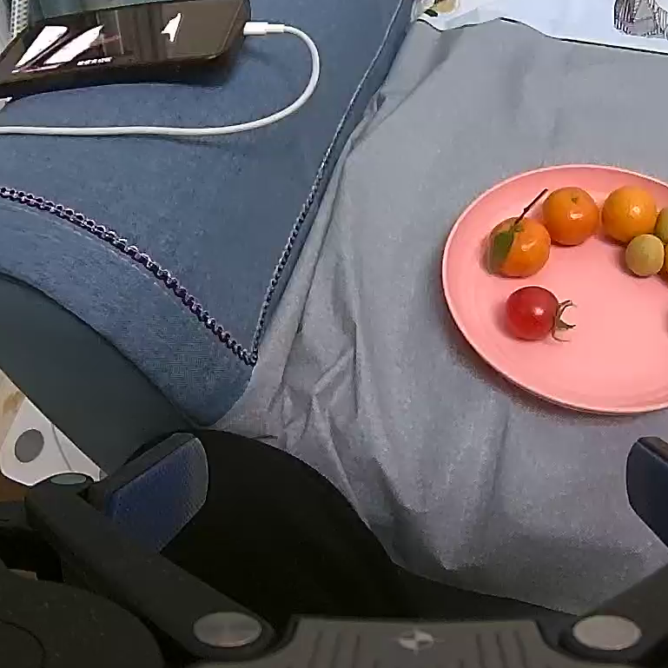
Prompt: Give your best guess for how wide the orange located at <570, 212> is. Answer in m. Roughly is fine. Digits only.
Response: 0.04

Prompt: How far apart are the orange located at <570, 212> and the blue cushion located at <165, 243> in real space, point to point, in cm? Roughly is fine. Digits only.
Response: 25

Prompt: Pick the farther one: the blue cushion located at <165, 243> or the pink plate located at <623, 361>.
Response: pink plate

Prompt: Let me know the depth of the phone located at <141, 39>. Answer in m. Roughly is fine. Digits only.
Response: 0.33

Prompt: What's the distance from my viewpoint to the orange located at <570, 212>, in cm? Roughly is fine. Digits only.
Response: 41

